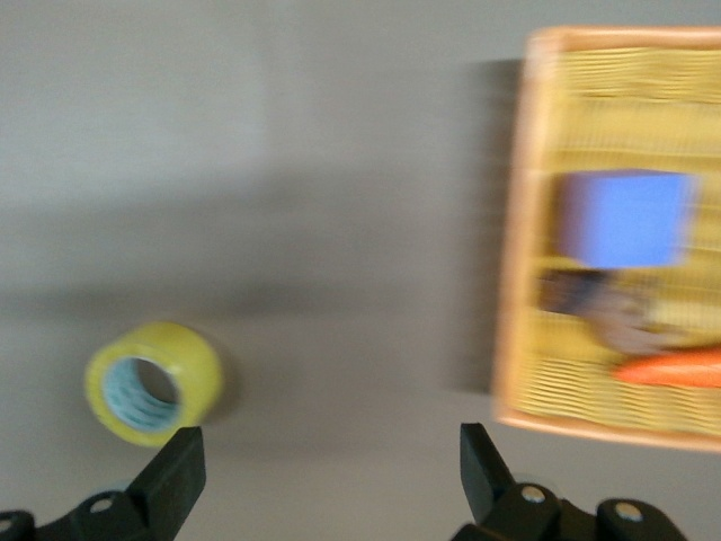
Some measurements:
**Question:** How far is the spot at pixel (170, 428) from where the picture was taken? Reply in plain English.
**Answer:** The camera sees the spot at pixel (170, 428) at a depth of 40.3 cm.

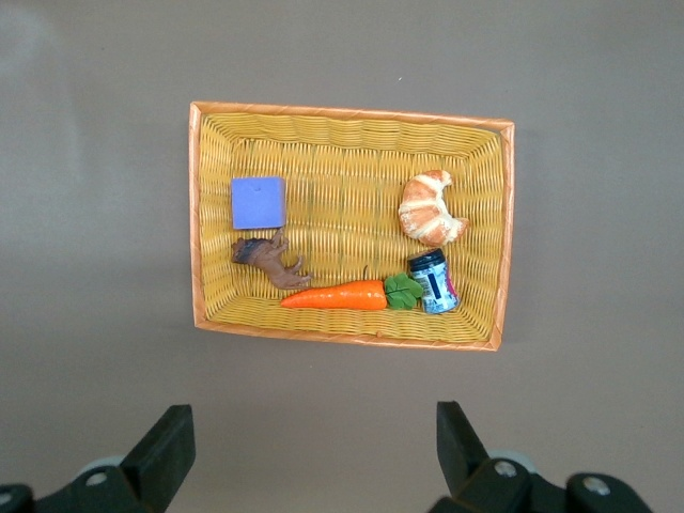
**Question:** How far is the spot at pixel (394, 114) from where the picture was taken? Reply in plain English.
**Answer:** The camera sees the spot at pixel (394, 114) at a depth of 48.5 cm.

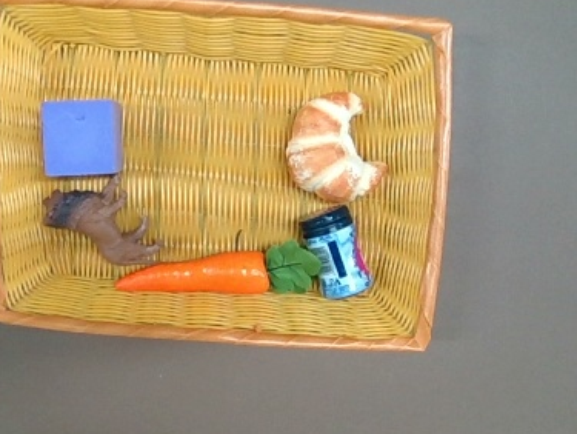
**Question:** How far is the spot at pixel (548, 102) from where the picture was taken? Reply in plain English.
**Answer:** The camera sees the spot at pixel (548, 102) at a depth of 58.7 cm.

